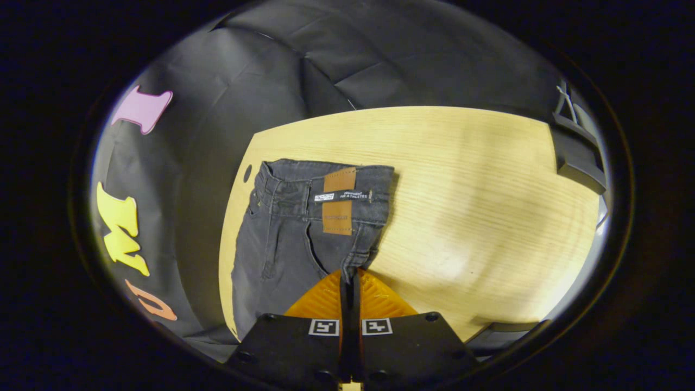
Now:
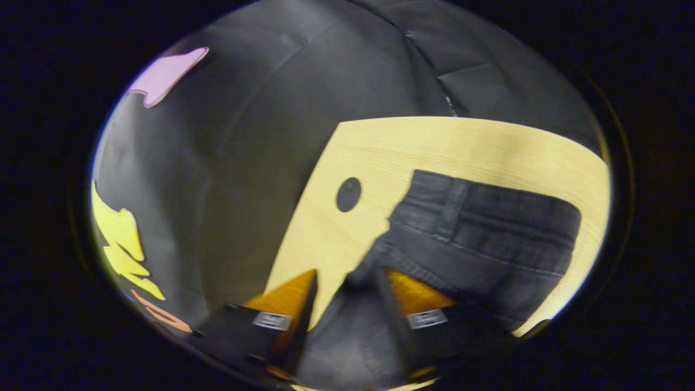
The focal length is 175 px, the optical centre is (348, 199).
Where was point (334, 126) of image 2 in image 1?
[251, 136]
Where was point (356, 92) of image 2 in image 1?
[263, 111]
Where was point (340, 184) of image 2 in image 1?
[245, 169]
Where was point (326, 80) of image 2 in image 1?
[244, 106]
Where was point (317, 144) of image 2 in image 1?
[240, 148]
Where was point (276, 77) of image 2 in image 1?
[215, 110]
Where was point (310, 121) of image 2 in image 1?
[235, 134]
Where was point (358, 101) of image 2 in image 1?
[264, 117]
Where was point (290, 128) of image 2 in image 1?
[223, 140]
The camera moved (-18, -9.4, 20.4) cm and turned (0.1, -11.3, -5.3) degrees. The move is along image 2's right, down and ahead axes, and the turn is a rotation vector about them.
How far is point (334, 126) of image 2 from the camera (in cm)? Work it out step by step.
Match in image 1: (251, 136)
Lens distortion: too large to triangulate
Depth: about 35.1 cm
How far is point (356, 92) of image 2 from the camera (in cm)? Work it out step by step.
Match in image 1: (263, 111)
Lens distortion: too large to triangulate
Depth: about 32.4 cm
